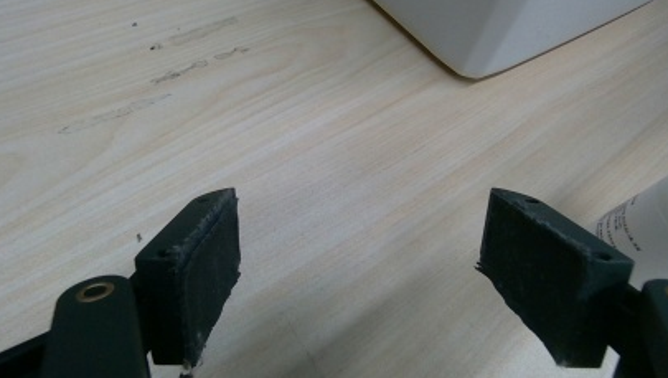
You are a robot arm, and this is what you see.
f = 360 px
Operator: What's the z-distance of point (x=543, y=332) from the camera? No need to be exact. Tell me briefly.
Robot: Roughly 8 cm.
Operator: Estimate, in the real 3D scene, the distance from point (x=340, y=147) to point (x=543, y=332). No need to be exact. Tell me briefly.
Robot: 11 cm
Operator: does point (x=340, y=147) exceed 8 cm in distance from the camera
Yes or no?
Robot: Yes
